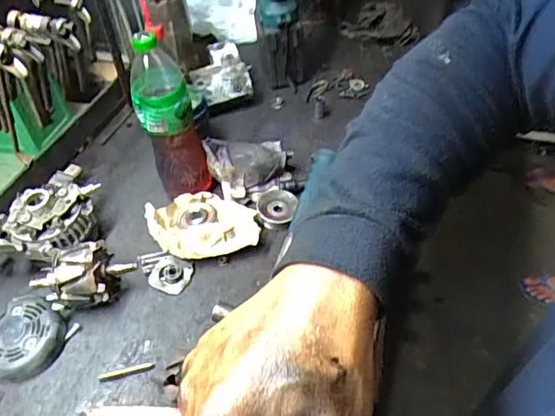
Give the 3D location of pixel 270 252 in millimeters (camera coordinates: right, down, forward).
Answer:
(-11, 65, 730)

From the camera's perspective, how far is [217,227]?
2.318ft

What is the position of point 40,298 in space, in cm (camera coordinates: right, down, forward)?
(-30.8, 11.8, 64.6)

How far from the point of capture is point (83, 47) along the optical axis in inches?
24.66

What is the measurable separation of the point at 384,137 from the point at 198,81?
2.106 feet

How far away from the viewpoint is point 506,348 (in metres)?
1.401

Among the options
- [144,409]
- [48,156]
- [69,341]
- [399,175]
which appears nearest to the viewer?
[399,175]

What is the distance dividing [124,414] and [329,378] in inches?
17.29

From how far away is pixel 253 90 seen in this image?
3.188 ft

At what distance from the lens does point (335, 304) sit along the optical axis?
23.5 cm

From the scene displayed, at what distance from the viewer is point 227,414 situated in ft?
0.680

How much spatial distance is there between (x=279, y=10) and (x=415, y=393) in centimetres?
111.5

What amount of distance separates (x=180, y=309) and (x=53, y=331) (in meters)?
0.156

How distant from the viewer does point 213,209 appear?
740mm

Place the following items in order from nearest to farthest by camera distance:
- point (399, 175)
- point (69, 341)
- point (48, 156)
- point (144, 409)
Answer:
1. point (399, 175)
2. point (144, 409)
3. point (69, 341)
4. point (48, 156)

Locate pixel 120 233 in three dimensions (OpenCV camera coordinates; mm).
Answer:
(-230, 38, 730)

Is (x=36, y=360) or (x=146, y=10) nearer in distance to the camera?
(x=36, y=360)

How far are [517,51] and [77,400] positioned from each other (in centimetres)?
57.4

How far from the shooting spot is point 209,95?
0.897 metres

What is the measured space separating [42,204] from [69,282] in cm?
11.3

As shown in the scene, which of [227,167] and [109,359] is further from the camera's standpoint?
[227,167]

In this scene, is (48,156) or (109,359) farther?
(48,156)

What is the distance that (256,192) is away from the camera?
0.796m
